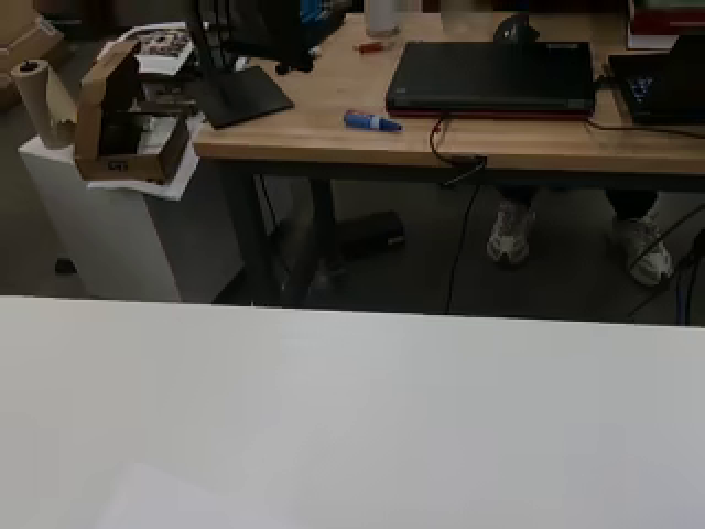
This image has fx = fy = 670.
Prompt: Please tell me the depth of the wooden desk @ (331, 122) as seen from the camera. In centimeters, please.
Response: around 123.7 cm

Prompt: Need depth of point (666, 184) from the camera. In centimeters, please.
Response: around 110.2 cm

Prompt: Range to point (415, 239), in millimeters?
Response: around 2211 mm

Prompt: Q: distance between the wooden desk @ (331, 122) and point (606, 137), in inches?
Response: around 18.9 in

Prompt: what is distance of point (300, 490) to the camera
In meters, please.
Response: around 0.567 m

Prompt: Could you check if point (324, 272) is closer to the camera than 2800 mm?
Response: yes

